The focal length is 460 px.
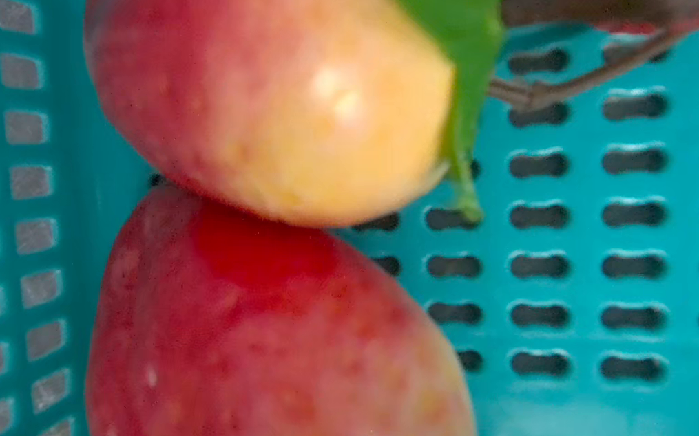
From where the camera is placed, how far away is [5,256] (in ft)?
0.27

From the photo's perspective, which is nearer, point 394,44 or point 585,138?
point 394,44

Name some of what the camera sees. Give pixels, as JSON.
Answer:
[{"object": "red-peach apple-like fake fruit", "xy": [273, 406]}]

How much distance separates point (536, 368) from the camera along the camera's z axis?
3.96 inches

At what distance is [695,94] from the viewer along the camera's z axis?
0.09m

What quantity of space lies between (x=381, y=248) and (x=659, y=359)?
5.2 cm

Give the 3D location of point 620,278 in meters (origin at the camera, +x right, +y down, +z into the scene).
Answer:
(0.047, 0.010, 0.096)

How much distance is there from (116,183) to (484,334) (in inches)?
3.30

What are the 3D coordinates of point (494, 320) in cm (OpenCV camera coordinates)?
(2.7, 1.8, 9.8)

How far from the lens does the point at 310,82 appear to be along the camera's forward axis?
4.7cm

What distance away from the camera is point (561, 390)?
0.10m

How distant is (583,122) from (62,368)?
0.12 metres

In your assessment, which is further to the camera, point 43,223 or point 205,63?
point 43,223

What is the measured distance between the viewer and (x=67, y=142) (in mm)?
94

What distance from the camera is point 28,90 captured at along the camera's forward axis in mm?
85

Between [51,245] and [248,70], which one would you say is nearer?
[248,70]

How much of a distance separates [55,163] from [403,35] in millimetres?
82

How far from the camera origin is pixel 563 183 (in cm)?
9.4
